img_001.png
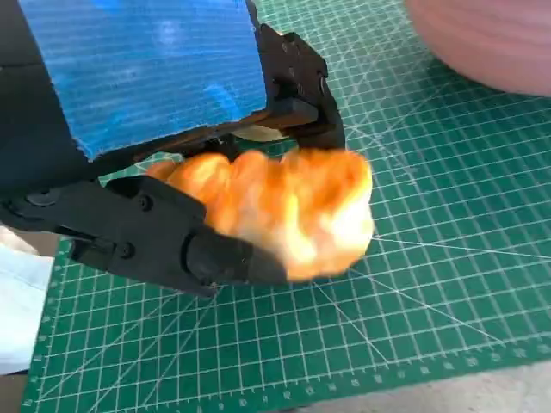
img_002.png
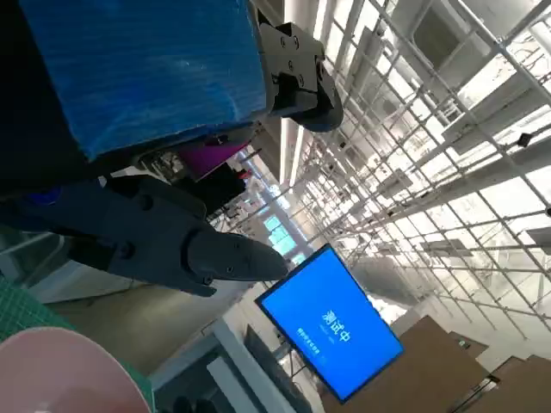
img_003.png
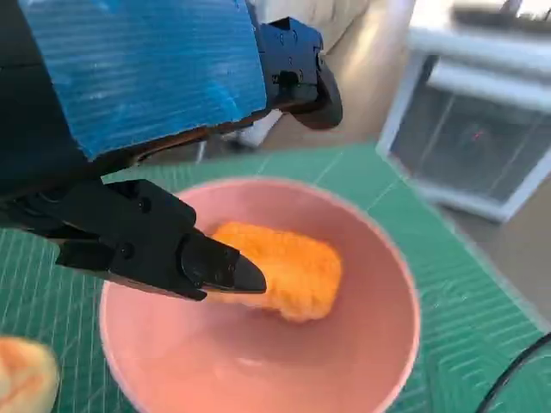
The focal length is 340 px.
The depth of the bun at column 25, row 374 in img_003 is 20.9 centimetres.
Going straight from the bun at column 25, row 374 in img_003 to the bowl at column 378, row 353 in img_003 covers 22.5 centimetres.
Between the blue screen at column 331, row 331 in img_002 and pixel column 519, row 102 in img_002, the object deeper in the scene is pixel column 519, row 102 in img_002.
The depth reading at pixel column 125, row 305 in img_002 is 199.2 centimetres.
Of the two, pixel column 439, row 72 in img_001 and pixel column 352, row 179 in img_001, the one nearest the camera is pixel column 352, row 179 in img_001.
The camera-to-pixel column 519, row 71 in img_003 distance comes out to 77.5 centimetres.
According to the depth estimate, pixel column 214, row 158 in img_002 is 159.1 centimetres from the camera.
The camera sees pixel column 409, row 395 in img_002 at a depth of 268.7 centimetres.
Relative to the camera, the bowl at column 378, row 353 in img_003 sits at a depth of 22.2 centimetres.
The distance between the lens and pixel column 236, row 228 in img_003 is 28.3 centimetres.
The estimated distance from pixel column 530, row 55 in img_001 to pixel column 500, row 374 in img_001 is 14.3 centimetres.
